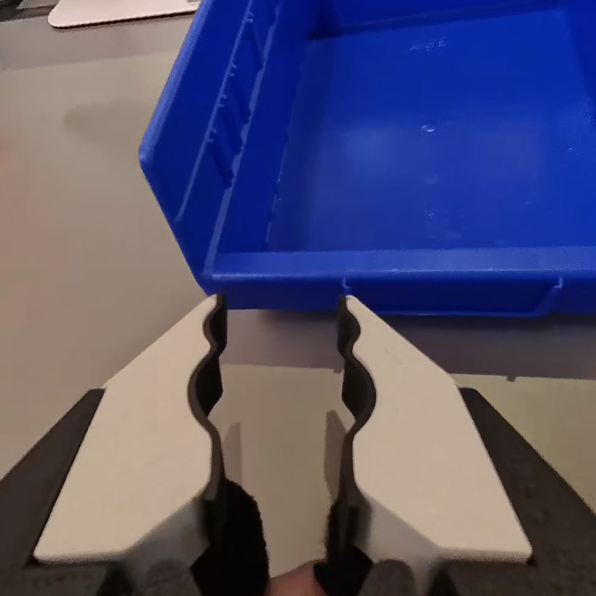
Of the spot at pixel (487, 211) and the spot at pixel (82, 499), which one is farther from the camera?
The spot at pixel (487, 211), it's more distant.
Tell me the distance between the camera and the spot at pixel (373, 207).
Close to 25.7 centimetres.
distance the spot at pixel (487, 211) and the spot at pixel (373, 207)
Around 6.1 centimetres, point to point.
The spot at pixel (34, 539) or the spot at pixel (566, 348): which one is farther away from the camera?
The spot at pixel (566, 348) is more distant.
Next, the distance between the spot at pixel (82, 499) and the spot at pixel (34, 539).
About 0.8 centimetres.
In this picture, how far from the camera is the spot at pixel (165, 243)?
I'd estimate 27.3 centimetres.
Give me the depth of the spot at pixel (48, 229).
Close to 29.9 centimetres.
